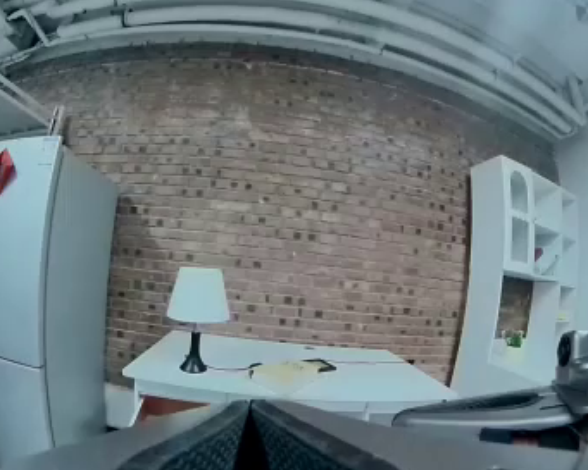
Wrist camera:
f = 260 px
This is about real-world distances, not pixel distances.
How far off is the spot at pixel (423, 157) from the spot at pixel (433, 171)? around 0.11 m
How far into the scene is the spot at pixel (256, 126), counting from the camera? around 1.46 m
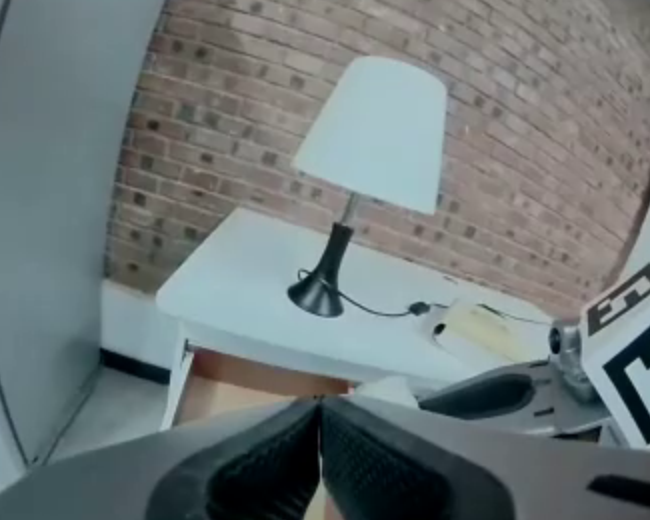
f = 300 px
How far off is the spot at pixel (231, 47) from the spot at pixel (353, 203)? around 0.67 m
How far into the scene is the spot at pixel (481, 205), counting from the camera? around 1.01 m
